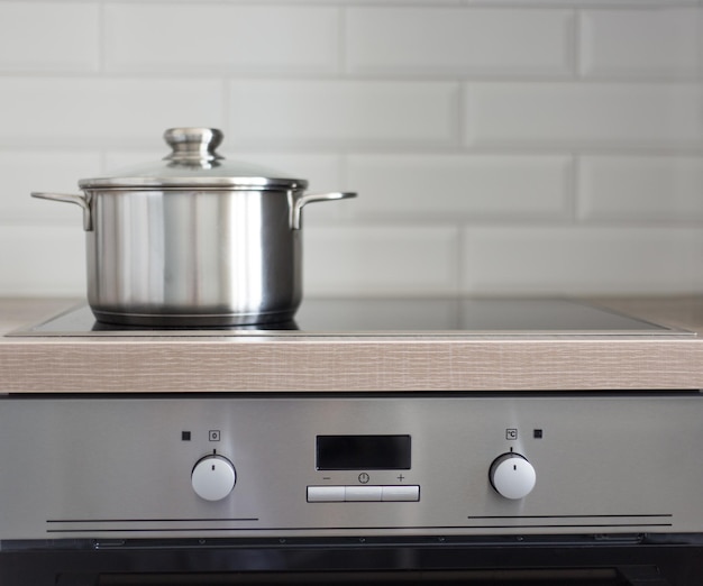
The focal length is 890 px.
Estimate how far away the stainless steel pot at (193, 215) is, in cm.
88.6
